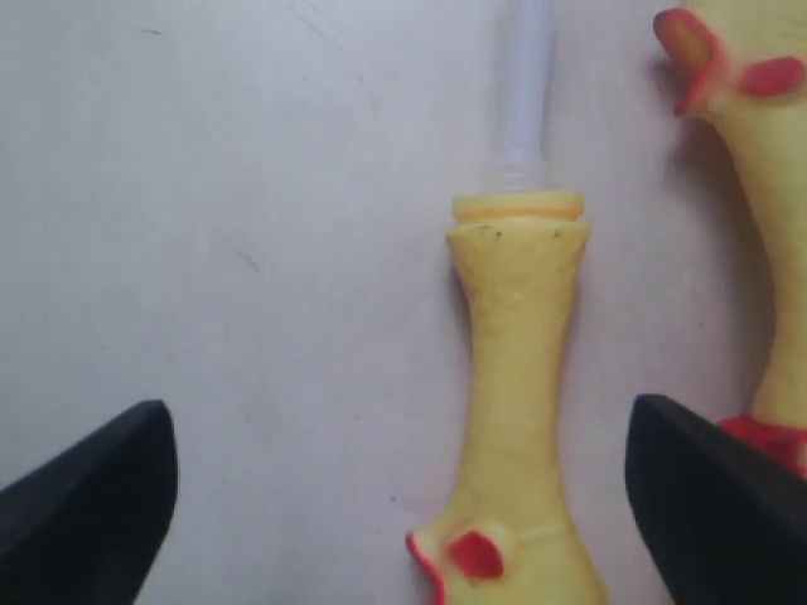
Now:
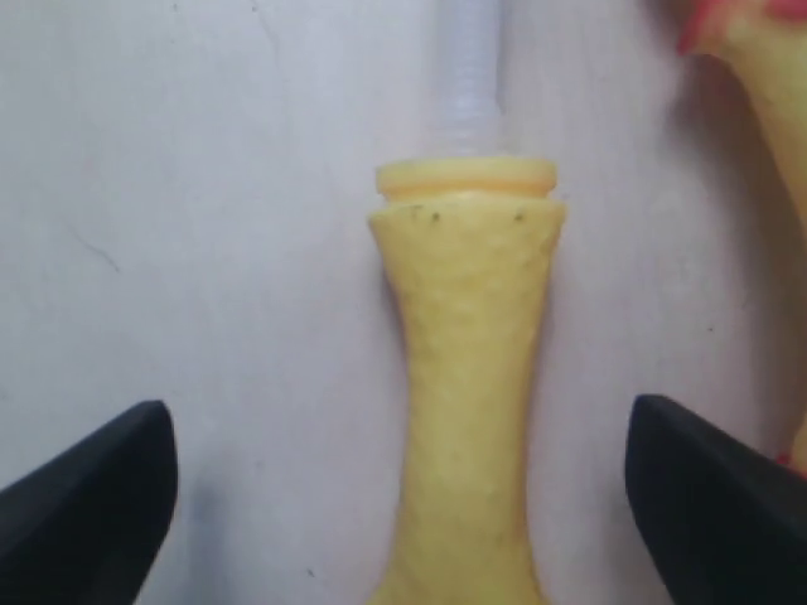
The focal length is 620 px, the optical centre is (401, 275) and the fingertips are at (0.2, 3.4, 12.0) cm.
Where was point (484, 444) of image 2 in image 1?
[529, 395]
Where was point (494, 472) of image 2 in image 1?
[536, 415]
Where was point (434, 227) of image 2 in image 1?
[497, 241]
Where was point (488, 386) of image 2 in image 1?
[532, 354]
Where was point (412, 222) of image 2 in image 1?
[481, 237]
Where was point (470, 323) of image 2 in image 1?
[520, 310]
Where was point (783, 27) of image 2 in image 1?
[753, 102]
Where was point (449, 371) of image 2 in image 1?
[504, 343]
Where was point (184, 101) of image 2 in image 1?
[309, 148]
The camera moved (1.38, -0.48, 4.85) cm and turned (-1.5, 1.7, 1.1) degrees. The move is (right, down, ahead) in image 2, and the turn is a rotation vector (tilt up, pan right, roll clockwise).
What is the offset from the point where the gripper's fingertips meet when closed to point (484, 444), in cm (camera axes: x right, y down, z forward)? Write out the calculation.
Same point in image 1: (529, 395)
Lens distortion: small
Without the rotation = (529, 395) rotated by (1.5, -1.7, -1.1) degrees = (511, 375)
Shift in y = 375 - 444 = -69 px
Pixels from centre = 375 - 275 = 100 px
Depth = (focal length · move down - pixels from centre · move ahead) / shift = (620 · (-0.48) - 100 · 4.85) / (-69) = (-297.6 - 485) / (-69) = -782.6 / (-69) = 11.3 cm
Right of the camera = (x - centre x) · depth / focal length = (484 - 401) · 11.3 / 620 = 1.5 cm
Down from the camera = (y - centre y) · depth / focal length = (444 - 275) · 11.3 / 620 = 3.1 cm
From the fingertips = (right, down, depth) - fingertips = (1.5, 3.1, 11.3) - (0.2, 3.4, 12.0) = (1.3, -0.3, -0.7) cm
Between the fingers? yes
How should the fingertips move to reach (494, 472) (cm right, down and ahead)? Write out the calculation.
Same point in image 1: (536, 415)
Lens distortion: small
Without the rotation = (536, 415) rotated by (1.5, -1.7, -1.1) degrees = (519, 395)
Shift in y = 395 - 472 = -77 px
Pixels from centre = 395 - 275 = 120 px
Depth = (focal length · move down - pixels from centre · move ahead) / shift = (620 · (-0.48) - 120 · 4.85) / (-77) = (-297.6 - 582) / (-77) = -879.6 / (-77) = 11.4 cm
Right of the camera = (x - centre x) · depth / focal length = (494 - 401) · 11.4 / 620 = 1.7 cm
Down from the camera = (y - centre y) · depth / focal length = (472 - 275) · 11.4 / 620 = 3.6 cm
From the fingertips = (right, down, depth) - fingertips = (1.7, 3.6, 11.4) - (0.2, 3.4, 12.0) = (1.5, 0.2, -0.6) cm
Between the fingers? yes
